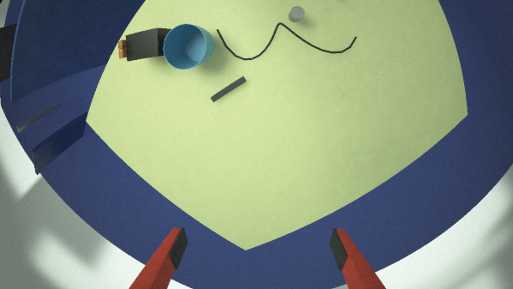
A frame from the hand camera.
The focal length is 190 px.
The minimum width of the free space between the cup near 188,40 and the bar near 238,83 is 8.3 cm.
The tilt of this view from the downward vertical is 30 degrees.
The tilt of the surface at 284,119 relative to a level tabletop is 0 degrees.
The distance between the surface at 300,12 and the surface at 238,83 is 21.9 cm.
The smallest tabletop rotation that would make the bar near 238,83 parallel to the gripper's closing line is 32 degrees.
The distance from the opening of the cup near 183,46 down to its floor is 9.1 cm.
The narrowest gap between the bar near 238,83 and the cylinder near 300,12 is 17.8 cm.
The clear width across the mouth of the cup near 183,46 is 9.4 cm.
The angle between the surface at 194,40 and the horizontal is 0 degrees.
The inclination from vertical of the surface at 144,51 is 90 degrees.
